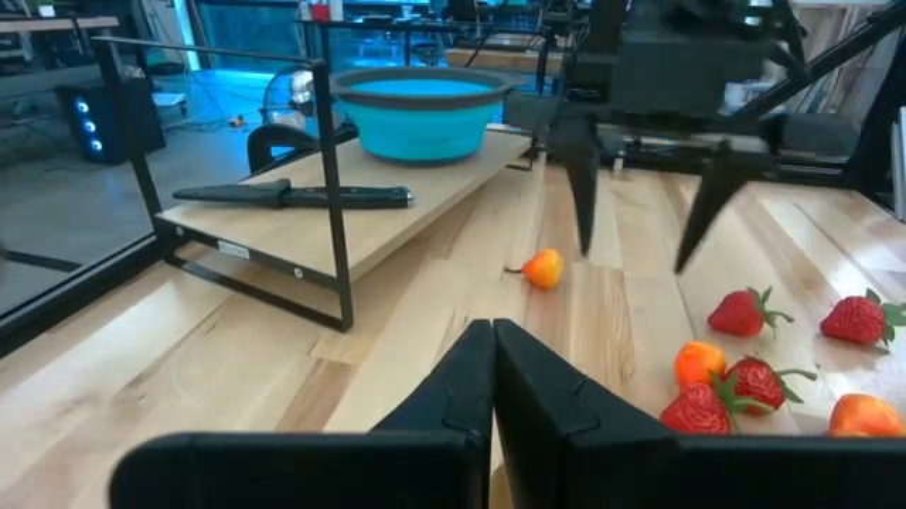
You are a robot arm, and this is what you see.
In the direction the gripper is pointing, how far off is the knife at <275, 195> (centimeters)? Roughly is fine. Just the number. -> 29
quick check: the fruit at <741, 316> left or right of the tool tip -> right
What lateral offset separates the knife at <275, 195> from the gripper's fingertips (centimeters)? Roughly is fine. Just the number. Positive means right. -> -17
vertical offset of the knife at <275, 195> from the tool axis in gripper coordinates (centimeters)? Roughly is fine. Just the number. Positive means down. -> 3
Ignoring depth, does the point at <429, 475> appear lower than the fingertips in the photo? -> yes
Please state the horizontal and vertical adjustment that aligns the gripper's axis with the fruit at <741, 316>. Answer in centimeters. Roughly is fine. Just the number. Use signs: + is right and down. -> 19, 9
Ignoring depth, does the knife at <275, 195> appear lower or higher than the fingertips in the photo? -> higher
